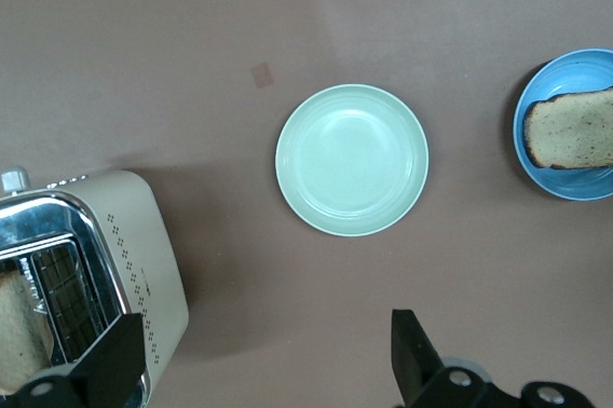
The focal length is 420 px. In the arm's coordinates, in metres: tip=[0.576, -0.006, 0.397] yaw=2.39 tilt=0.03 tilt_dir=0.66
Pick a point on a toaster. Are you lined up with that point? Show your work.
Toaster: at (85, 239)
Going straight down, the gripper lands at: (290, 175)
Error right in the picture ≈ -0.189 m
Error up in the picture ≈ -0.030 m
Picture right, in the arm's axes = (cos(yaw), sin(yaw)) = (cos(2.39), sin(2.39)) = (-0.731, 0.683)
Picture up, in the arm's axes = (-sin(yaw), cos(yaw)) = (-0.683, -0.731)
Move = error right · picture right + error up · picture up = -0.189 · (-0.731, 0.683) + (-0.030) · (-0.683, -0.731) = (0.159, -0.107) m
Target = tip + move = (0.576, -0.006) + (0.159, -0.107) = (0.735, -0.113) m
Distance to move = √(0.159² + (-0.107)²) = 0.192 m
Lined up (within 0.02 m)? 0.192 ≥ 0.02, so no
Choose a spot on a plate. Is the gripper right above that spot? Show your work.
Plate: at (352, 147)
Going straight down, the gripper lands at: (290, 175)
Error right in the picture ≈ 0.083 m
Error up in the picture ≈ 0.035 m
Picture right, in the arm's axes = (cos(yaw), sin(yaw)) = (cos(2.39), sin(2.39)) = (-0.731, 0.683)
Picture up, in the arm's axes = (-sin(yaw), cos(yaw)) = (-0.683, -0.731)
Move = error right · picture right + error up · picture up = 0.083 · (-0.731, 0.683) + 0.035 · (-0.683, -0.731) = (-0.085, 0.031) m
Target = tip + move = (0.576, -0.006) + (-0.085, 0.031) = (0.491, 0.025) m
Distance to move = √((-0.085)² + 0.031²) = 0.090 m
Lined up (within 0.02 m)? 0.090 ≥ 0.02, so no
